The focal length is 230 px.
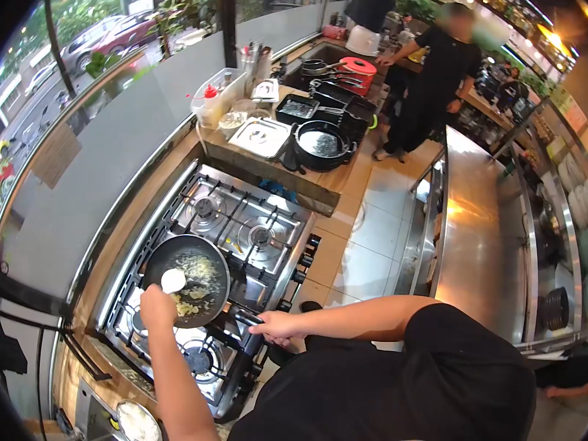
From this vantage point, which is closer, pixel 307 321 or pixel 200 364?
pixel 307 321

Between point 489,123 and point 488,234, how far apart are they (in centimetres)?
206.4

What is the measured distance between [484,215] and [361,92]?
1.12 metres

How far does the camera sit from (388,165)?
1.95m

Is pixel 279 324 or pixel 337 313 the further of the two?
pixel 279 324

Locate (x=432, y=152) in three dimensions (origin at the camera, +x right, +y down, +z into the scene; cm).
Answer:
(153.3, -77.3, 211.5)

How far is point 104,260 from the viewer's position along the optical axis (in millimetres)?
568

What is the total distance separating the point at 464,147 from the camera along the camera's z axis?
1.33m

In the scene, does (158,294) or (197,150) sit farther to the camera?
(197,150)

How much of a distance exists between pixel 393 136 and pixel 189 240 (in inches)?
88.63

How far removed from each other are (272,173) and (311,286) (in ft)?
2.96

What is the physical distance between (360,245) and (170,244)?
52.52 inches

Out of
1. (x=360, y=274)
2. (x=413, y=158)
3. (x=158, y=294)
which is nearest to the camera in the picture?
(x=158, y=294)

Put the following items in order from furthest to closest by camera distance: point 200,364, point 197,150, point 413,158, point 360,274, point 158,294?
point 413,158, point 360,274, point 197,150, point 200,364, point 158,294

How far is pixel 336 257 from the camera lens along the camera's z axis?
1551mm

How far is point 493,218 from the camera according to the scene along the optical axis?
0.95 meters

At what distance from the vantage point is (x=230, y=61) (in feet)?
2.81

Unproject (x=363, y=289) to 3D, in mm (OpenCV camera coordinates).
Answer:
(470, 476, 1447)

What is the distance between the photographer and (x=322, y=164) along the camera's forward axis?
777mm

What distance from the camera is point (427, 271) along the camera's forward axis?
3.629 ft

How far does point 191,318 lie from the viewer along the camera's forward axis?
0.57 m

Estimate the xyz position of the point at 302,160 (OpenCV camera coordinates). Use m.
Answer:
(0.029, -0.211, 0.780)

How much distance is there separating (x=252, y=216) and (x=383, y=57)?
173.7 cm
